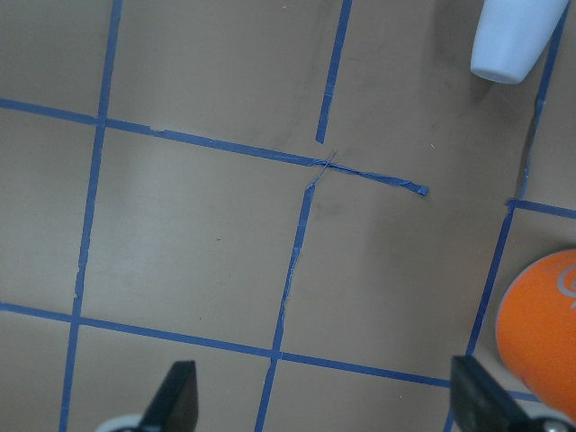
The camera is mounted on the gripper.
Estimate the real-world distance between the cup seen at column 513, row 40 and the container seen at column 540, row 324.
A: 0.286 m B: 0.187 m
A: 0.286 m
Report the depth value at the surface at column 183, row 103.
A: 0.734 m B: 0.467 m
B: 0.467 m
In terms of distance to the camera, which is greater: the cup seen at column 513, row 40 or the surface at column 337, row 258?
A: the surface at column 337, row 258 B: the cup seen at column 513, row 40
A: the surface at column 337, row 258
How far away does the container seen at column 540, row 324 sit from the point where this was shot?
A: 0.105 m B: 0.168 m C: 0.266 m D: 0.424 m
D: 0.424 m
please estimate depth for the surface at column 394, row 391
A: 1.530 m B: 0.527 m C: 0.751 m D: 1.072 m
B: 0.527 m
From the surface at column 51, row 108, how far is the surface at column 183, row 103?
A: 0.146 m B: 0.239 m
A: 0.146 m
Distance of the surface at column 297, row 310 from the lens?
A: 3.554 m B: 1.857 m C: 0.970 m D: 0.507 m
D: 0.507 m
